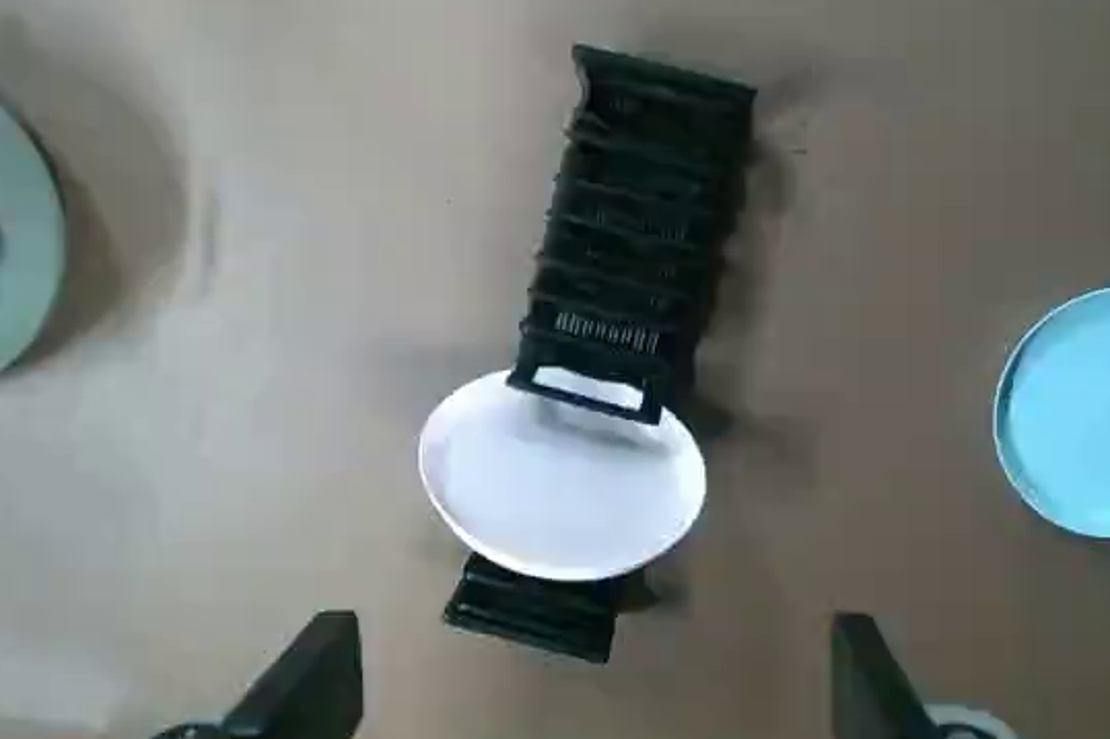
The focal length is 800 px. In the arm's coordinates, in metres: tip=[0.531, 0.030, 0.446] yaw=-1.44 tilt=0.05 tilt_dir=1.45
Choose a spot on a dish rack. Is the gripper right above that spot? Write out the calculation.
Dish rack: pixel (639, 210)
Where the gripper would land: (662, 356)
Gap right in the image ≈ -0.015 m
Gap up in the image ≈ 0.103 m
Image right, in the arm's axes = (cos(yaw), sin(yaw)) = (cos(-1.44), sin(-1.44)) = (0.130, -0.991)
Image up, in the arm's axes = (-sin(yaw), cos(yaw)) = (0.991, 0.130)
Move = gap right × image right + gap up × image up = -0.015 × (0.130, -0.991) + 0.103 × (0.991, 0.130) = (0.100, 0.028) m
New position = tip + move = (0.531, 0.030) + (0.100, 0.028) = (0.631, 0.058) m
Length of the move = √(0.100² + 0.028²) = 0.104 m
Lined up (within 0.02 m)? 0.104 ≥ 0.02, so no
